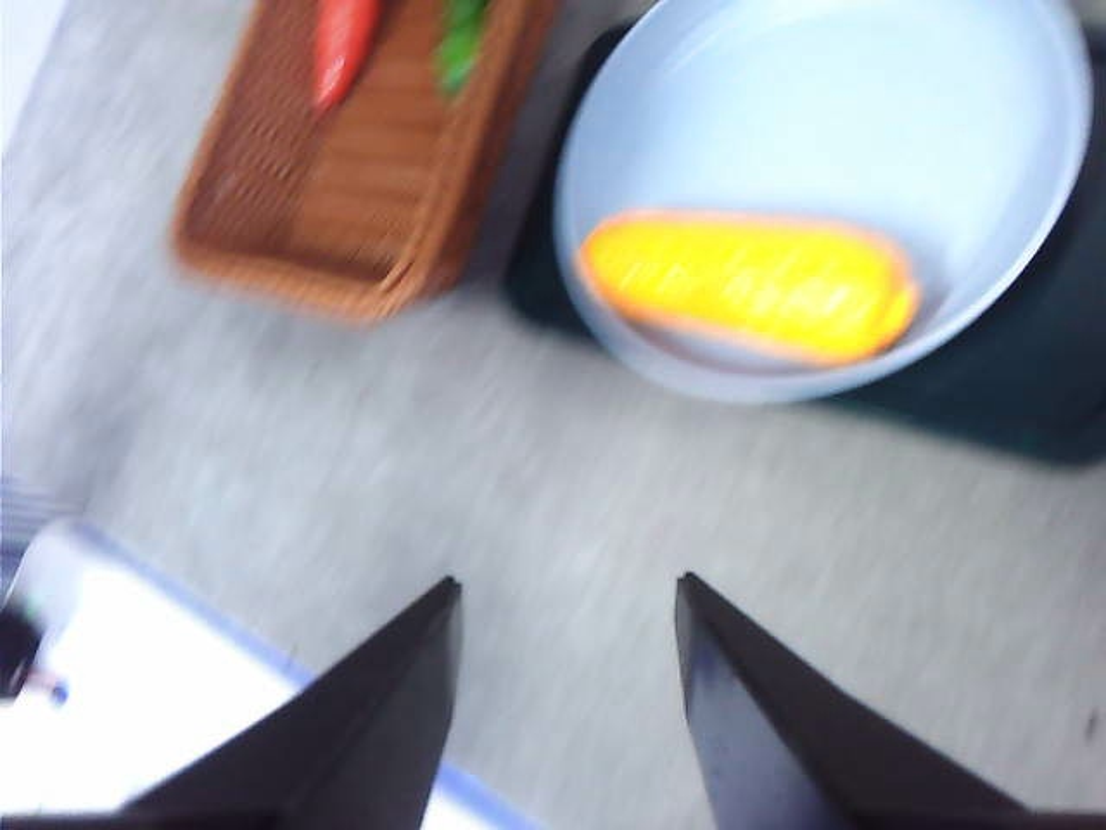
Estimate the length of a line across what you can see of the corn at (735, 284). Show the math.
True size ≈ 13.5 cm
Endpoints: (581, 268), (916, 303)
Size in pixels = √((916 - 581)² + (303 - 268)²) = 337 px
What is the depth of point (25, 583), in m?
0.522
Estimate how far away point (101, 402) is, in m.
0.540
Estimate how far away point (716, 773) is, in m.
0.101
